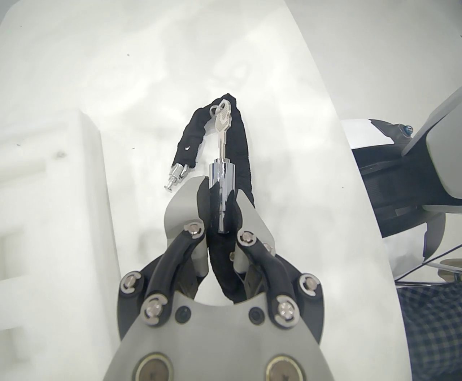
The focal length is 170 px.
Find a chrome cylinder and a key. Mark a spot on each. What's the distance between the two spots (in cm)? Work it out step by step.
Chrome cylinder: at (220, 170), depth: about 12.2 cm
Key: at (223, 110), depth: about 13.1 cm
Difference across the image: about 4.7 cm
Depth difference = 13.1 - 12.2 = 0.9 cm
Straight-line distance = sqrt(difference across the image^2 + depth difference^2) = sqrt(4.7^2 + 0.9^2) = 4.8 cm
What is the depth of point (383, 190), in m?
0.561
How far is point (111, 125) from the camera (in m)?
0.233
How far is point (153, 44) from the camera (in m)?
0.282
